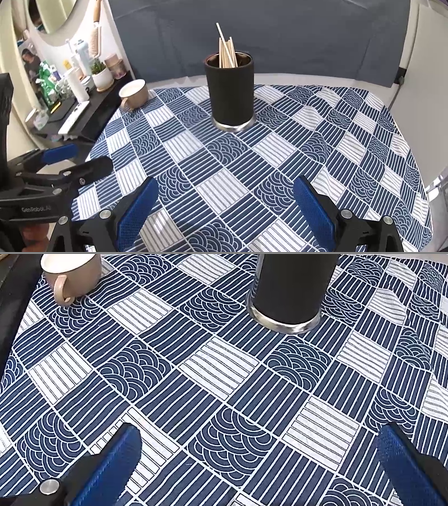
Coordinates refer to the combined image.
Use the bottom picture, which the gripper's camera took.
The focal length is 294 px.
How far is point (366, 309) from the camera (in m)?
0.49
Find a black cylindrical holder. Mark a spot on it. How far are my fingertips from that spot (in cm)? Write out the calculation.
Where the fingertips would meet: at (257, 420), depth ≈ 13.1 cm
Black cylindrical holder: at (297, 266), depth ≈ 34.3 cm
Forward = object depth − fingertip depth = 34.3 − 13.1 = 21.2 cm
Right of the fingertips ≈ 4.8 cm
Down from the fingertips ≈ -12.9 cm
Distance = √(forward² + right² + down²) = √(21.2² + 4.8² + (-12.9)²) = 25.3 cm
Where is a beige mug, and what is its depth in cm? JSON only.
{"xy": [73, 266], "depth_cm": 35.0}
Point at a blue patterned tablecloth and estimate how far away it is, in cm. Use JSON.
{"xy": [173, 395], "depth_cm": 33.0}
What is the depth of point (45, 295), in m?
0.40
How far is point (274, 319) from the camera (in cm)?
41.6
